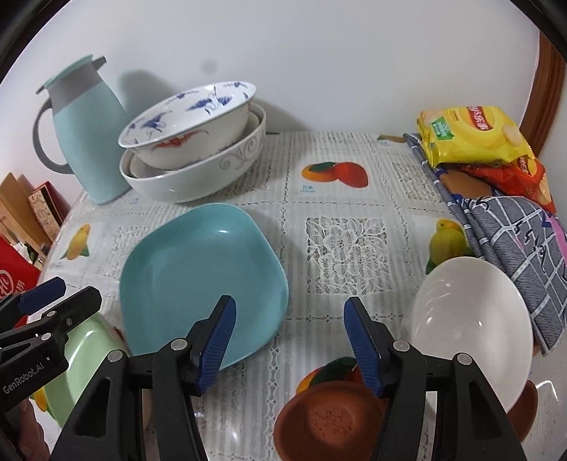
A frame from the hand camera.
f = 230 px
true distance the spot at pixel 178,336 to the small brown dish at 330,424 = 135 mm
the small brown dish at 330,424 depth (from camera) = 112 mm
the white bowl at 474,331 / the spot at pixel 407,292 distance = 84 mm
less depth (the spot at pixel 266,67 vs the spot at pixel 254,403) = The spot at pixel 254,403
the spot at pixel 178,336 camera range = 158 mm
